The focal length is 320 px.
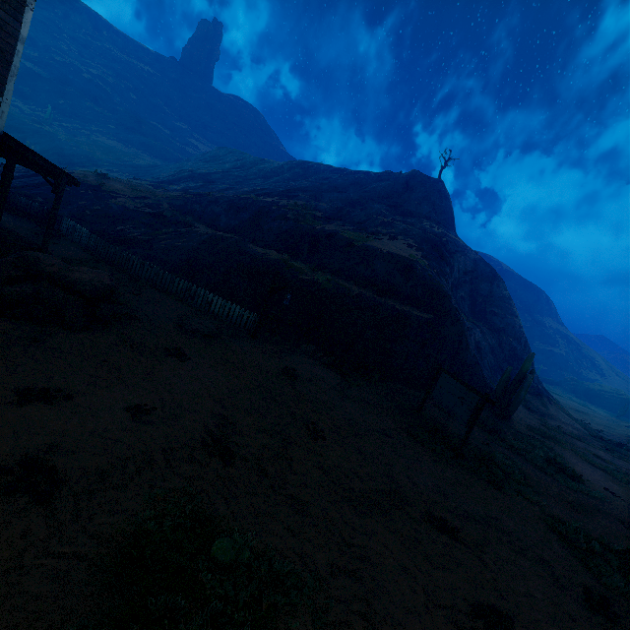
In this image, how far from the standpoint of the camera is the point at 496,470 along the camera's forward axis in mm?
9789

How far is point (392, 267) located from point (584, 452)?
14.8m

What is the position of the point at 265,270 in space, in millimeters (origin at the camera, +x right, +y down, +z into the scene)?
(-2740, -2468, 17359)

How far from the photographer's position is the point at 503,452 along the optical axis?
1245 centimetres

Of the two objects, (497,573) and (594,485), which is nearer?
(497,573)

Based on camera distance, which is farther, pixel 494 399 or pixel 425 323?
pixel 494 399

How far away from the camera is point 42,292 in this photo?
809 cm

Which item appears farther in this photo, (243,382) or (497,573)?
(243,382)

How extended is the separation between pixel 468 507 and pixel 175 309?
12.4m

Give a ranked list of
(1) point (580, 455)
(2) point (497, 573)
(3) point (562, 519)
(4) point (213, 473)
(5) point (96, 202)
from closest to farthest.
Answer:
(4) point (213, 473)
(2) point (497, 573)
(3) point (562, 519)
(1) point (580, 455)
(5) point (96, 202)

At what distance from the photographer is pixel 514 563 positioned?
618 centimetres

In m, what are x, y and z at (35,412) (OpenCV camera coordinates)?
(-4.46, 1.57, 5.04)

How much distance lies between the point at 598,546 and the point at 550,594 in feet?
11.4

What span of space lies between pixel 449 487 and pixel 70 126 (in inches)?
4148

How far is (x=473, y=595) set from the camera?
198 inches

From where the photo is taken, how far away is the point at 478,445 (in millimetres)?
12141

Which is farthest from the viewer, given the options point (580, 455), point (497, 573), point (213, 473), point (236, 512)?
point (580, 455)

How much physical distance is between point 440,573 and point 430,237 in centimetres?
2811

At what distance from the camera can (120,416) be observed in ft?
18.9

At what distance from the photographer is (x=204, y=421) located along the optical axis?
6.62 m

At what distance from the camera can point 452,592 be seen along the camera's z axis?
4922 millimetres

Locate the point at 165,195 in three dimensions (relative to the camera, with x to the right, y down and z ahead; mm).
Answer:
(-14625, -11729, 30891)

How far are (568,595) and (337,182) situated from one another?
4273 centimetres
